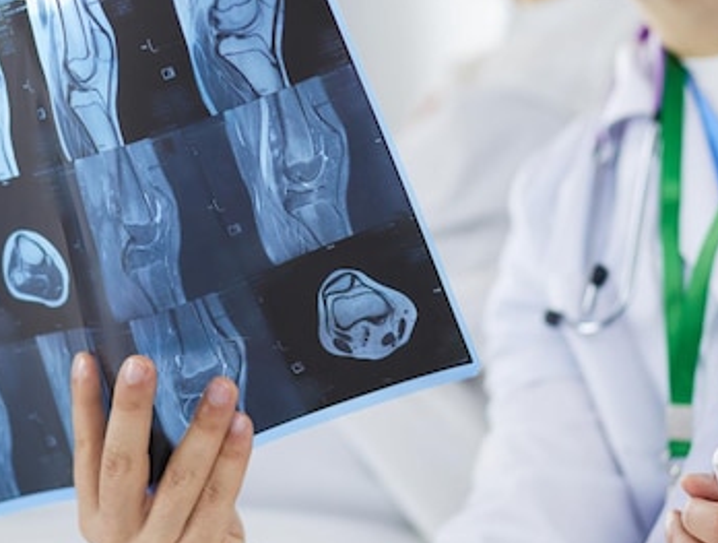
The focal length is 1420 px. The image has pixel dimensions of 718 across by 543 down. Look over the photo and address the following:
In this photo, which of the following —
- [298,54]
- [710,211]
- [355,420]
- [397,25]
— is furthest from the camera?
[397,25]

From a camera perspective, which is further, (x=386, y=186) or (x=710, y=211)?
(x=710, y=211)

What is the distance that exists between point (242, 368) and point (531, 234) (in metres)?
0.61

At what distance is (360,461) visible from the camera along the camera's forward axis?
151 cm

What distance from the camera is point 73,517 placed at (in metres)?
1.31

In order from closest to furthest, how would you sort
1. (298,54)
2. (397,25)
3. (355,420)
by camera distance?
(298,54), (355,420), (397,25)

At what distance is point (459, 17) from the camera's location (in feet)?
11.3

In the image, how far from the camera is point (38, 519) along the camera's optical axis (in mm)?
1275

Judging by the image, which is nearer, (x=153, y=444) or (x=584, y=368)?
(x=153, y=444)

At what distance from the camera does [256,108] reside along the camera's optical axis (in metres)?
0.85

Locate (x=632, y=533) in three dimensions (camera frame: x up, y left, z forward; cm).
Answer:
(-23, -24, 126)

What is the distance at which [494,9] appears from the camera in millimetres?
3354

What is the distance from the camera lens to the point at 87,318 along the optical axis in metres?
0.89

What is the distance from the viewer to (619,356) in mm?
1299

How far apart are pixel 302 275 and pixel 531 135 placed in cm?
112

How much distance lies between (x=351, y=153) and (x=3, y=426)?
314 mm

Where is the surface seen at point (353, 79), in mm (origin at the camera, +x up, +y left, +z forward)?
(113, 3, 838)

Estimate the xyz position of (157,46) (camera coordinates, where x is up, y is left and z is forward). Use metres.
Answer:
(0.13, 0.12, 0.85)

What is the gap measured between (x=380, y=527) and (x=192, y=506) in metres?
0.53

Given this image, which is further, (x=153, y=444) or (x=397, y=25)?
(x=397, y=25)

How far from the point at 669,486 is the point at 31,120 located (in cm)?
63

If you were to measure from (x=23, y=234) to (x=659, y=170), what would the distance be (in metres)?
0.66

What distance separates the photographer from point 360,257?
864mm
